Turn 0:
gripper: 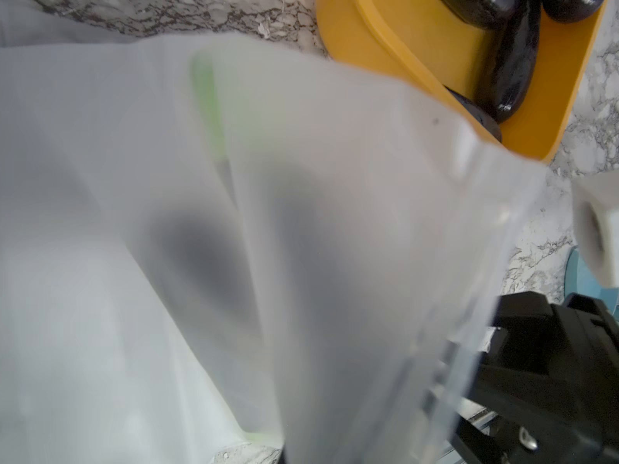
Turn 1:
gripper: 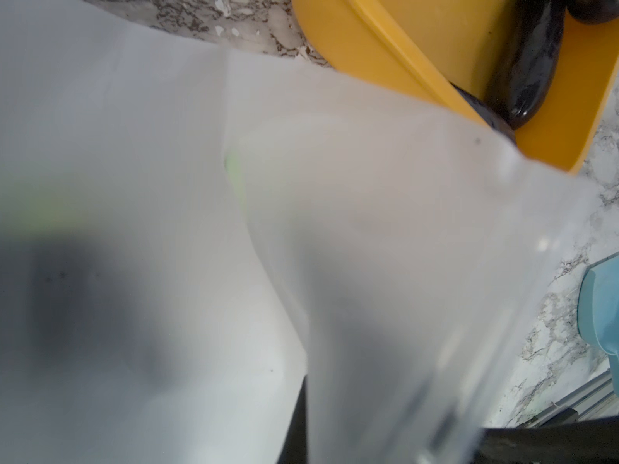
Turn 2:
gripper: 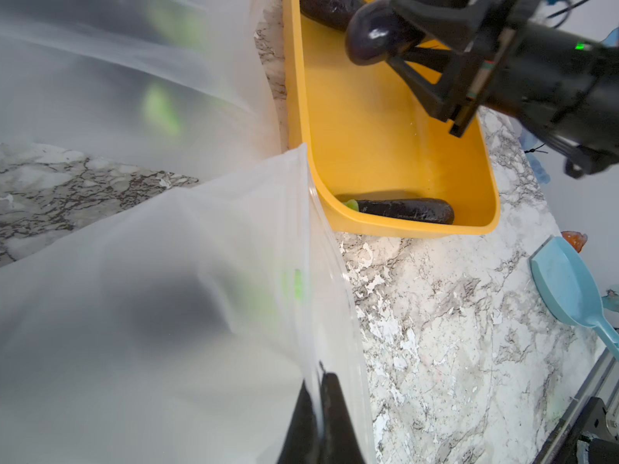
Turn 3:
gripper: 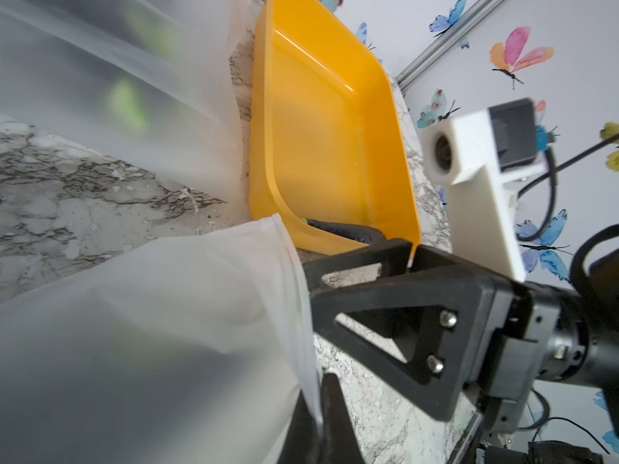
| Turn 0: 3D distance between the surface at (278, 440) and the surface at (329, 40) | 29.9 cm |
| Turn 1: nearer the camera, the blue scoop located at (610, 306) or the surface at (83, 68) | The surface at (83, 68) |
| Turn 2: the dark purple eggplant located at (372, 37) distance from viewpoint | 21.4 cm |
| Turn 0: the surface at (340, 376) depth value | 13.9 cm |
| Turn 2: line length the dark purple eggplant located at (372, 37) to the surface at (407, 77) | 4.4 cm |
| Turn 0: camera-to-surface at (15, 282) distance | 14.9 cm |
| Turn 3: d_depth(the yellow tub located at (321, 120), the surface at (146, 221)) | 19.6 cm |
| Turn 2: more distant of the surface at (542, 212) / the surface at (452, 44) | The surface at (542, 212) |
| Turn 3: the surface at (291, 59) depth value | 40.7 cm |
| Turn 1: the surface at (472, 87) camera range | 23.5 cm |
